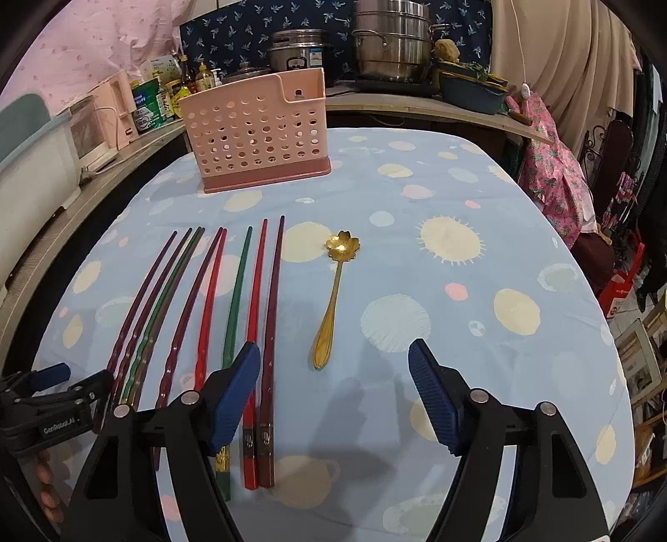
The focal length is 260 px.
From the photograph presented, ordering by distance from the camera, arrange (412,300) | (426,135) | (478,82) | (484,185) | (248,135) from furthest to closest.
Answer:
(478,82)
(426,135)
(484,185)
(248,135)
(412,300)

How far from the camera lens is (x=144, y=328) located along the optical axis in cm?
18.2

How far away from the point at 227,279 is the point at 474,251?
22.7cm

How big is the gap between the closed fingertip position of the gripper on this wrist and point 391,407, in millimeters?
52

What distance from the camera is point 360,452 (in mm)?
122

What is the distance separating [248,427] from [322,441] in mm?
45

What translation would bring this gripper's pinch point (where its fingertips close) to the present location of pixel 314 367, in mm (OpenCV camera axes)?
(-15, 20, 31)

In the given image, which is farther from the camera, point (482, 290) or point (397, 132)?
point (397, 132)

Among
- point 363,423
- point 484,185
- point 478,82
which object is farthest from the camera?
point 478,82

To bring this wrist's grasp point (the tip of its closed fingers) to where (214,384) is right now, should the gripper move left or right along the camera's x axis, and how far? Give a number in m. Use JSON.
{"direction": "left", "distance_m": 0.044}

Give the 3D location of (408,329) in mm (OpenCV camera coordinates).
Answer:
(51, 34, 173)

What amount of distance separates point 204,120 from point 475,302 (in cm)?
35.6

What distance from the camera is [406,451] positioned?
12.0 centimetres

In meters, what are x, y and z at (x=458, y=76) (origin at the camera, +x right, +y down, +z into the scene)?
(0.362, -0.600, 0.517)

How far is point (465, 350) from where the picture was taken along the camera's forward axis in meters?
0.157

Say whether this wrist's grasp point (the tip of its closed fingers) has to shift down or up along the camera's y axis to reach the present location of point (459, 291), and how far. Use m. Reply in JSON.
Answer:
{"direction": "up", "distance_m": 0.027}

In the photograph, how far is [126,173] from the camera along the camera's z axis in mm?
339

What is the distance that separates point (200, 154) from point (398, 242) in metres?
0.282

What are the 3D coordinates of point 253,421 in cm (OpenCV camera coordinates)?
(-4.9, 8.5, 13.3)

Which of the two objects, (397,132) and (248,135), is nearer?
(248,135)

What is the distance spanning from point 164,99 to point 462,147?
104.4cm

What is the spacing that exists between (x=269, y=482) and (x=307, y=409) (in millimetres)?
53

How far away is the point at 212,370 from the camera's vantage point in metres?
0.159

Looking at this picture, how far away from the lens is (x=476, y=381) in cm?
14.1

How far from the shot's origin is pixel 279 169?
12.36 inches

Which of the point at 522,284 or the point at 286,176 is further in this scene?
the point at 286,176

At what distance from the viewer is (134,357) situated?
0.163 meters
